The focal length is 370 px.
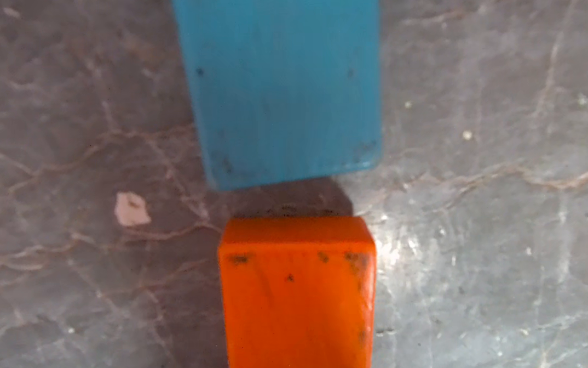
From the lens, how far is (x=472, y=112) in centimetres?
7.7

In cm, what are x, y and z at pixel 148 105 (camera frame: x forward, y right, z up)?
(7.1, -2.7, 1.3)

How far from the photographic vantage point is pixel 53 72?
68 millimetres

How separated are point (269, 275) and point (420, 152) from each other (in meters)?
0.040

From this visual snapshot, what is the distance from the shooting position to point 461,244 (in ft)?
0.282

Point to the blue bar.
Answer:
(273, 35)

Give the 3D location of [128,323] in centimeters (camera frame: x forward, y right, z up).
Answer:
(8.4, -3.8, -3.0)

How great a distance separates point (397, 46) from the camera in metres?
0.072

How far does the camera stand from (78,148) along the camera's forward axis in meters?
0.072

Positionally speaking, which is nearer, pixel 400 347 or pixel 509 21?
pixel 509 21

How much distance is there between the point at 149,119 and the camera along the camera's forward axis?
0.072 meters

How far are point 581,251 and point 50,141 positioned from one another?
0.121 meters

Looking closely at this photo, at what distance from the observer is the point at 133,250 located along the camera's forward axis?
79 mm

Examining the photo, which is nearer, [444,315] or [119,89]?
[119,89]

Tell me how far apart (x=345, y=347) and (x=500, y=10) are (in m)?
0.067

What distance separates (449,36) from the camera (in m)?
0.072

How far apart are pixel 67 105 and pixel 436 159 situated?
0.073 metres
